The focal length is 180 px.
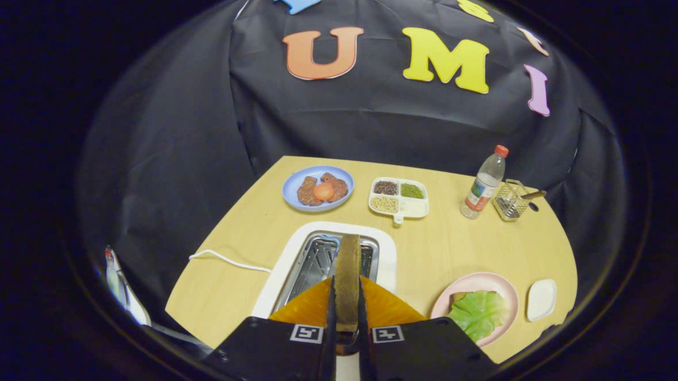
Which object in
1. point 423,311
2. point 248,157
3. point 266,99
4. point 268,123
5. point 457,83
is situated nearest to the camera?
point 423,311

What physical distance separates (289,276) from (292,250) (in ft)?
0.11

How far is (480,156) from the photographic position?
625 millimetres

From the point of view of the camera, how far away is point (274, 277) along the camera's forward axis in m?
0.15

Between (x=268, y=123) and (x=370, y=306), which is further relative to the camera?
(x=268, y=123)

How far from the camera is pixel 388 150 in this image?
2.366 ft

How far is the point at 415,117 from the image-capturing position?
2.017 ft

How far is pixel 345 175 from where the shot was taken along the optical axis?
0.54 metres

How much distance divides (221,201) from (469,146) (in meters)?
1.11

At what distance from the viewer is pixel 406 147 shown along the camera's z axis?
697 millimetres

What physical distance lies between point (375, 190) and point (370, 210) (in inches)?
2.99

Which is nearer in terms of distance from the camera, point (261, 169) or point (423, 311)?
point (423, 311)

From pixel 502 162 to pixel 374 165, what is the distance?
16.64 inches

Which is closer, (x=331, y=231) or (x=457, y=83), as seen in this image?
(x=331, y=231)

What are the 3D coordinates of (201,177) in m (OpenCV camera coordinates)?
(-0.550, -0.067, 0.581)

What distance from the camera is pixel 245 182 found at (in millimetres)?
794

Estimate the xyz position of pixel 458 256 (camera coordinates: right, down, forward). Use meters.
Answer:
(0.258, 0.164, 0.314)

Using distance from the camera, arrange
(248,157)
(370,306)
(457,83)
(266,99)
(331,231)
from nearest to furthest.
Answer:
(370,306), (331,231), (457,83), (266,99), (248,157)

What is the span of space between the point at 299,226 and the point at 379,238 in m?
0.27

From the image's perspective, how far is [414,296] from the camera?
10.12 inches

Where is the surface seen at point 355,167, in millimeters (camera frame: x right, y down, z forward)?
(55, -88, 624)

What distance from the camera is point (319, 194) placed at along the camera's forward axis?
474 mm

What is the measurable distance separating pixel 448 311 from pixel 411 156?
66.1 cm
